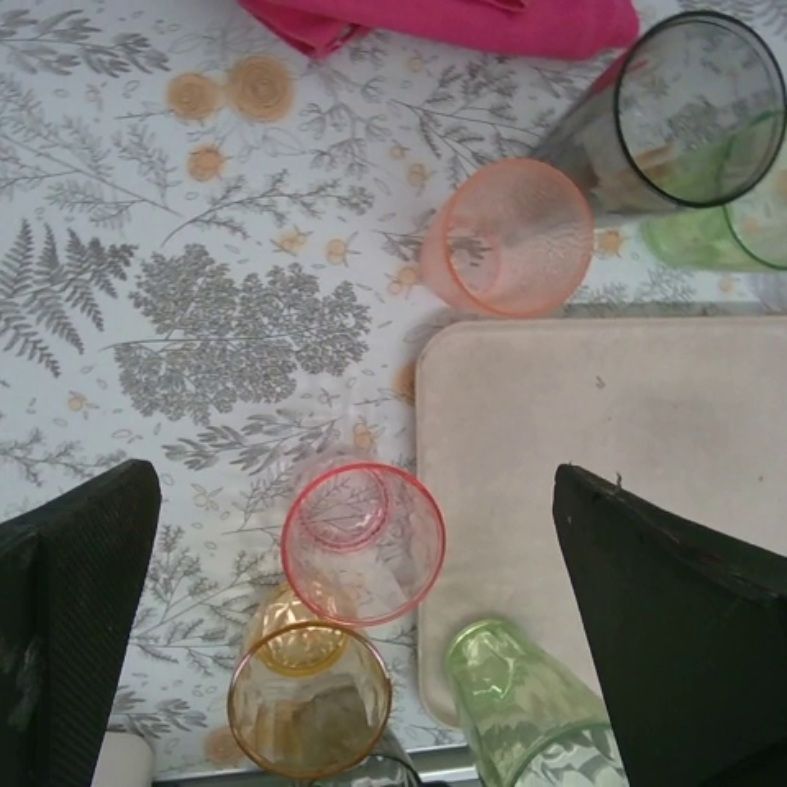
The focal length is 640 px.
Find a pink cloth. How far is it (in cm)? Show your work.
Position in the image: (541, 28)
Endpoints: (269, 29), (636, 29)
Apparent size = 636 − 269 = 367 px
Real size ≈ 22.8 cm
Distance from the camera = focal length × real size ÷ apparent size = 640 × 22.8 ÷ 367 = 39.8 cm
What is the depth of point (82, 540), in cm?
10.8
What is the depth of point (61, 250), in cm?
37.5
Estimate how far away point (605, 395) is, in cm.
42.6
